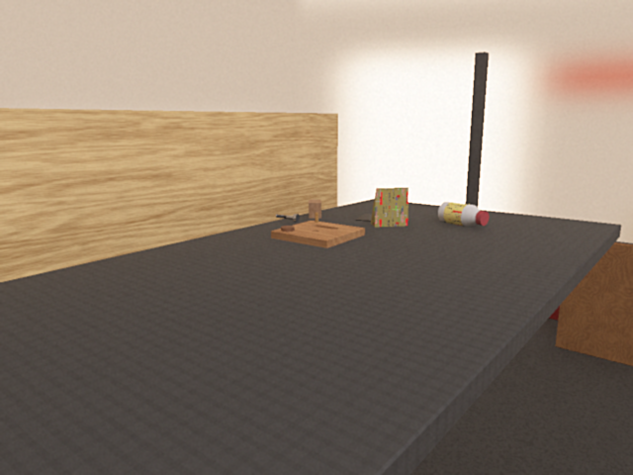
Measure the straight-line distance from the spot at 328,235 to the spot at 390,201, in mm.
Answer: 200
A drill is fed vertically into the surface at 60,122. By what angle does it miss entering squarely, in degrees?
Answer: 90
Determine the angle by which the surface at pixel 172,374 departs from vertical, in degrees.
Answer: 90
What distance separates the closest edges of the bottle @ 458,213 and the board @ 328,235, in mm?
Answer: 207
